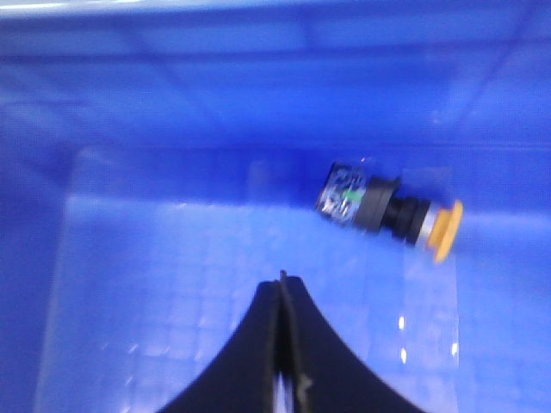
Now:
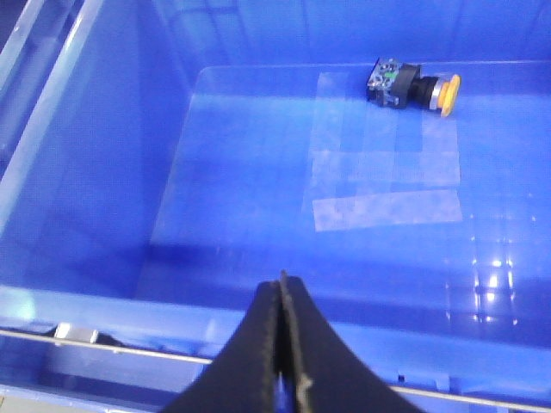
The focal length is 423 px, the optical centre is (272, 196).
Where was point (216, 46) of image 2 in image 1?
[85, 131]
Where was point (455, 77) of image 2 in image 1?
[457, 204]
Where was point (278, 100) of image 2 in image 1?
[192, 207]
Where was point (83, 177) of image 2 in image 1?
out of view
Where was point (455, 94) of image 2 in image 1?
[456, 231]
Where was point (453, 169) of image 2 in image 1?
[449, 343]
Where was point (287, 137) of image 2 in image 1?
[207, 272]
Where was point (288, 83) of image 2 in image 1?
[206, 177]
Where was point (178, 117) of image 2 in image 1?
[47, 247]
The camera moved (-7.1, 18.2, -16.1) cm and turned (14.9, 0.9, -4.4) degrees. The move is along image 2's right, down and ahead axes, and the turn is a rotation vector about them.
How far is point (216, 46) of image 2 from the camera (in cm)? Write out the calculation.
Match in image 1: (85, 131)
Lens distortion: small
Without the rotation = (85, 131) rotated by (-14.9, -0.9, 4.4) degrees = (80, 227)
Shift in y = 227 − 46 = 181 px
Pixels from centre = 227 − 196 = 31 px
Depth = (focal length × move down − pixels from centre × move ahead) / shift = (423 × 18.2 − 31 × (-16.1)) / 181 = (7698.6 − (-499.1)) / 181 = 8197.7 / 181 = 45.3 cm
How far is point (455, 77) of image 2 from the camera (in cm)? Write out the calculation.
Match in image 1: (457, 204)
Lens distortion: small
Without the rotation = (457, 204) rotated by (-14.9, -0.9, 4.4) degrees = (452, 331)
Shift in y = 331 − 77 = 254 px
Pixels from centre = 331 − 196 = 135 px
Depth = (focal length × move down − pixels from centre × move ahead) / shift = (423 × 18.2 − 135 × (-16.1)) / 254 = (7698.6 − (-2173.5)) / 254 = 9872.1 / 254 = 38.9 cm
